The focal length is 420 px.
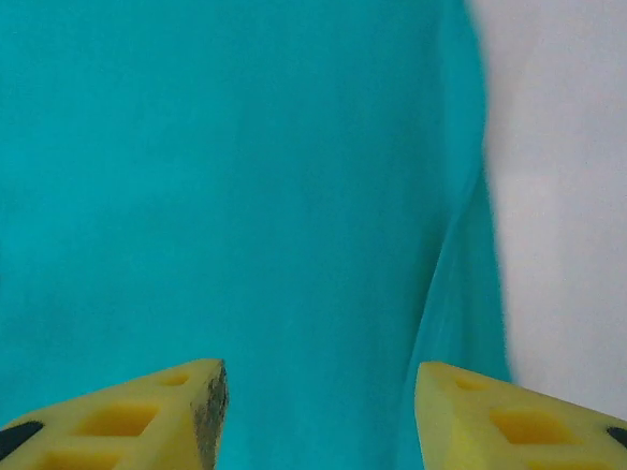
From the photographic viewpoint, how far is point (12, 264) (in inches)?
9.75

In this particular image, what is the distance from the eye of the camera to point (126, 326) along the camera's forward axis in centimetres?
23.5

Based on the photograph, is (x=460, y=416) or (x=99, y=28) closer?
(x=460, y=416)

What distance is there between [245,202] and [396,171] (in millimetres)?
81

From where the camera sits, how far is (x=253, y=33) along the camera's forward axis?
0.754ft

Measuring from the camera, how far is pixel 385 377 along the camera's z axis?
207 millimetres

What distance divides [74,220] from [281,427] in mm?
166

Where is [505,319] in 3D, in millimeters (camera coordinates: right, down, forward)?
(92, 40, 201)

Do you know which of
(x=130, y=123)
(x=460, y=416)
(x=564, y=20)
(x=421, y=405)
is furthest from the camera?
(x=130, y=123)

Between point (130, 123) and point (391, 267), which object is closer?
point (391, 267)

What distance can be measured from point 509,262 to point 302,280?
10.2 cm

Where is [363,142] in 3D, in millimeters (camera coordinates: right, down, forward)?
(26, -47, 215)

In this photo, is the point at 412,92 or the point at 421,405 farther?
the point at 412,92

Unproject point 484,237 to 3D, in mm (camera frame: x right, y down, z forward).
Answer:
(83, 1, 203)

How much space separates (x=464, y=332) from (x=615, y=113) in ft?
0.414

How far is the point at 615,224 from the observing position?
0.194 m

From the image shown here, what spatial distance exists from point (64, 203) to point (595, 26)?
29.8 centimetres

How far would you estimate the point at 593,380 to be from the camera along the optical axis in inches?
7.57

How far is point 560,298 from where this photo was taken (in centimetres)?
19.7

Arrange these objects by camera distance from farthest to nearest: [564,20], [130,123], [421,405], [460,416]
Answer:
[130,123] → [564,20] → [421,405] → [460,416]

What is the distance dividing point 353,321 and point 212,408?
0.134 metres

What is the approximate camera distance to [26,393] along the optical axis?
0.243 meters

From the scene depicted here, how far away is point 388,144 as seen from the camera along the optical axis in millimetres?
212
